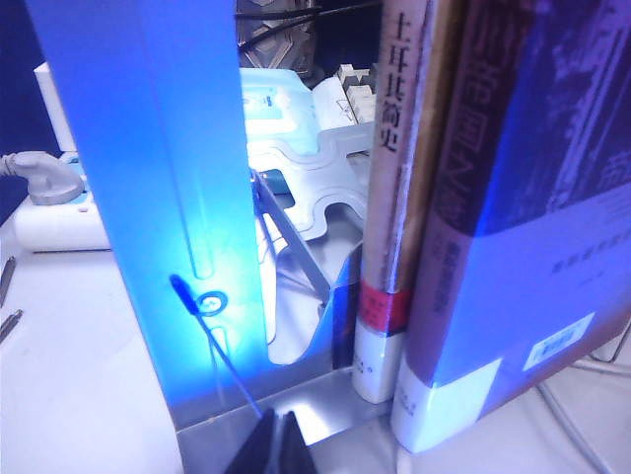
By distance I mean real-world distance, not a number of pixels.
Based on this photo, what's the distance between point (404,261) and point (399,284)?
0.010 m
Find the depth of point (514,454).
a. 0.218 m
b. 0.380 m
a.
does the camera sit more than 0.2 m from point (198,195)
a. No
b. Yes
a.
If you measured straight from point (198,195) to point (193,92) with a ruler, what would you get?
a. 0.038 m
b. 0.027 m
b.
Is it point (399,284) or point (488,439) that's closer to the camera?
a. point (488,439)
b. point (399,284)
b.
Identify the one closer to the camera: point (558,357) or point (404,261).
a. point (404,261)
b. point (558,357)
a.
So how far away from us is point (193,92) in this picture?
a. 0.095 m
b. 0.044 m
a.
